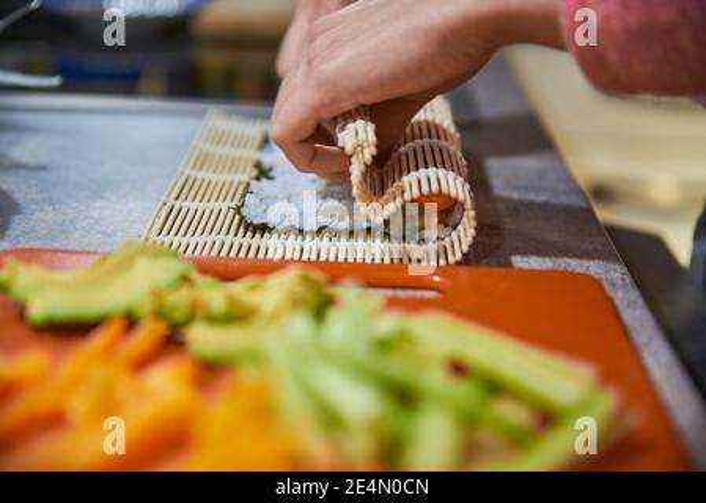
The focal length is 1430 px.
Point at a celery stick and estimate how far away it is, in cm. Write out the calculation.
Position in the image: (500, 363)
Opposite edges: (411, 323), (580, 400)
Apparent span = sqrt((580 - 411)^2 + (400 - 323)^2) = 186 px
Actual span ≈ 7.9 cm
Distance from the camera = focal length * actual span / apparent span = 1430 * 7.9 / 186 = 60.7 cm
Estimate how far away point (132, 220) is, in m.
0.810
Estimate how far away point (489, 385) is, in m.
0.607
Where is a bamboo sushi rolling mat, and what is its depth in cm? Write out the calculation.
Position in the image: (373, 189)
Opposite edges: (159, 201), (467, 186)
Apparent span = sqrt((467 - 159)^2 + (201 - 186)^2) = 308 px
Actual span ≈ 16.9 cm
Distance from the camera = focal length * actual span / apparent span = 1430 * 16.9 / 308 = 78.5 cm
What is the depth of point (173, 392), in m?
0.594
